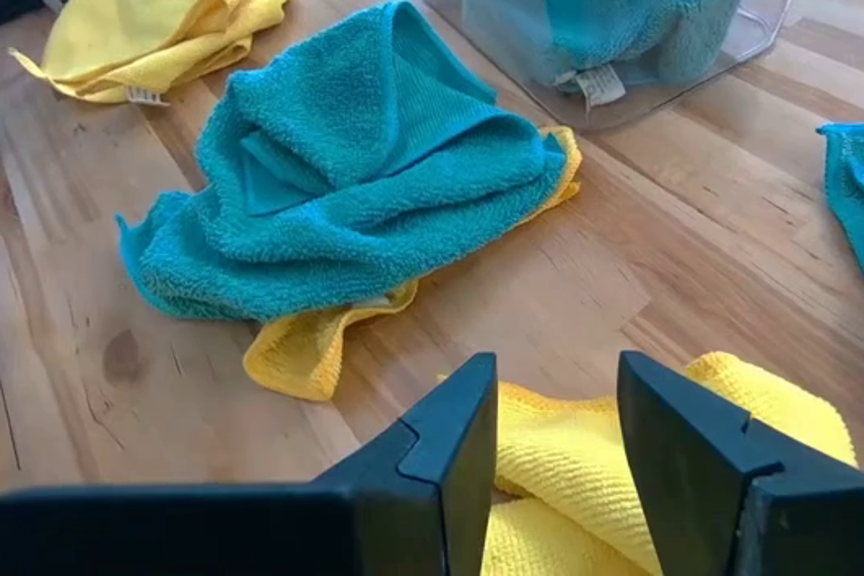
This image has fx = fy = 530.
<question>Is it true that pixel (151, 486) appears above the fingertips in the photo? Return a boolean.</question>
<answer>False.</answer>
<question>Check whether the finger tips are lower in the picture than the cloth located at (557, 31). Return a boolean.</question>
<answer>True.</answer>
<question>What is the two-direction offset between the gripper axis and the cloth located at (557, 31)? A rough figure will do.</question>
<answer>1cm to the right; 8cm up.</answer>
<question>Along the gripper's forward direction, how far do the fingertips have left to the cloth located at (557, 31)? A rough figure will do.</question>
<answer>Approx. 20cm.</answer>
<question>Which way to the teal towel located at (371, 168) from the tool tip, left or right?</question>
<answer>Left.</answer>
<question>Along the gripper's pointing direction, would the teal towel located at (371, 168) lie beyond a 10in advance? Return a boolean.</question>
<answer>False</answer>
